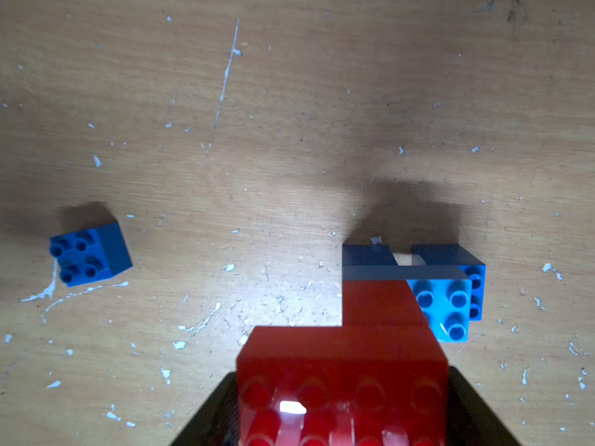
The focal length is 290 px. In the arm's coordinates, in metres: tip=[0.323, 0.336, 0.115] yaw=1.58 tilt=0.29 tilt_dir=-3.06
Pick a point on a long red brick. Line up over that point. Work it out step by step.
Long red brick: pixel (343, 366)
Where the gripper would land: (333, 386)
Error right in the image ≈ 0.002 m
Error up in the image ≈ 0.016 m
Image right, in the arm's axes = (cos(yaw), sin(yaw)) = (cos(1.58), sin(1.58)) = (-0.009, 1.000)
Image up, in the arm's axes = (-sin(yaw), cos(yaw)) = (-1.000, -0.009)
Move = error right × image right + error up × image up = 0.002 × (-0.009, 1.000) + 0.016 × (-1.000, -0.009) = (-0.016, 0.002) m
Target = tip + move = (0.323, 0.336) + (-0.016, 0.002) = (0.307, 0.338) m
Distance to move = √((-0.016)² + 0.002²) = 0.016 m
Already lined up (within 0.02 m)? 0.016 < 0.02, so yes
